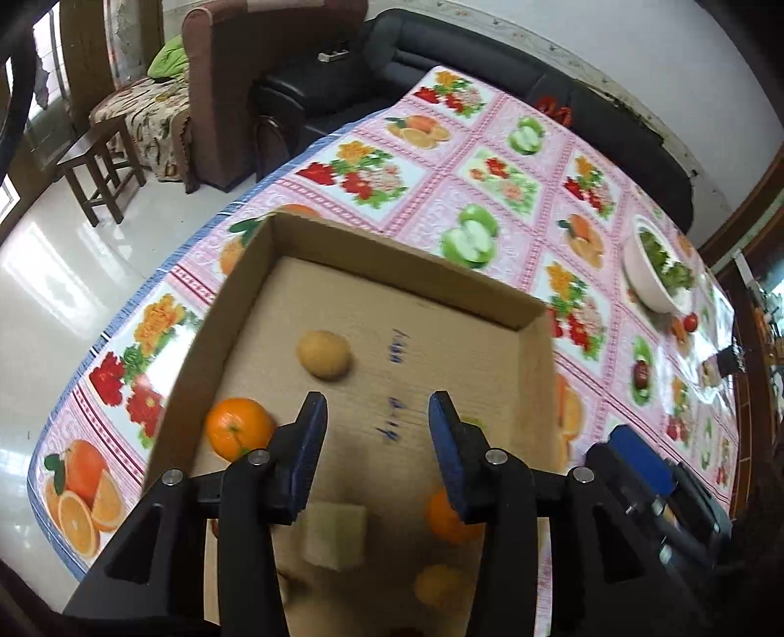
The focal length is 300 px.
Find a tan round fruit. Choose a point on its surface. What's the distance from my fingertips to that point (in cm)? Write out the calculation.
Where the fingertips would meet: at (376, 400), depth ≈ 13.1 cm
Tan round fruit: at (325, 353), depth ≈ 16.2 cm
Ahead = object depth − fingertip depth = 16.2 − 13.1 = 3.1 cm
Right of the fingertips ≈ -2.8 cm
Down from the fingertips ≈ -1.7 cm
Distance = √(ahead² + right² + down²) = √(3.1² + (-2.8)² + (-1.7)²) = 4.5 cm
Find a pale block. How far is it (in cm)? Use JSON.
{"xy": [338, 537], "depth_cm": 11.1}
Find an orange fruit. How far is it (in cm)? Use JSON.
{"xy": [448, 517], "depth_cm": 12.6}
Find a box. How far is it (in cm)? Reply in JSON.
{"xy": [401, 279], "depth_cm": 20.5}
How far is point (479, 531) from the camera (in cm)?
12.4
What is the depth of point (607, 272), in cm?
28.7
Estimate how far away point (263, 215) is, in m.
0.22
